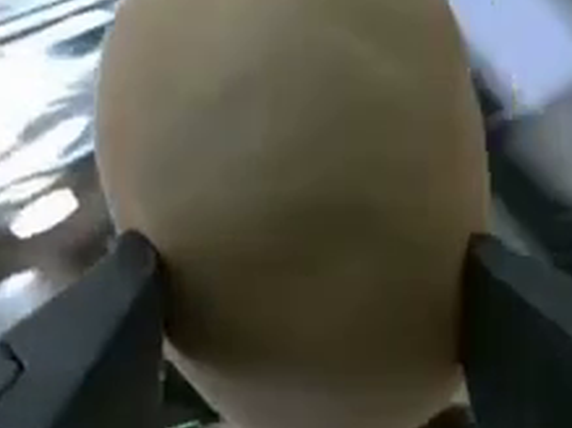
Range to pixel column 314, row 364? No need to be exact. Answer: It's 0.10 m away.
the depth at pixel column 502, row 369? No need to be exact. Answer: Maybe 0.09 m.
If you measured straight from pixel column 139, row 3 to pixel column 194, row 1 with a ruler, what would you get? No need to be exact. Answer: About 0.01 m.
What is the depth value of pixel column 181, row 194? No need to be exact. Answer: Close to 0.10 m.
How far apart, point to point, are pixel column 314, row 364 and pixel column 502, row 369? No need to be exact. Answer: Around 0.02 m.
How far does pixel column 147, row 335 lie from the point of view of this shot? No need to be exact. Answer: Roughly 0.09 m from the viewpoint.
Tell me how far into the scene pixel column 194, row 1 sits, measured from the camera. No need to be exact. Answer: 0.10 m, roughly.
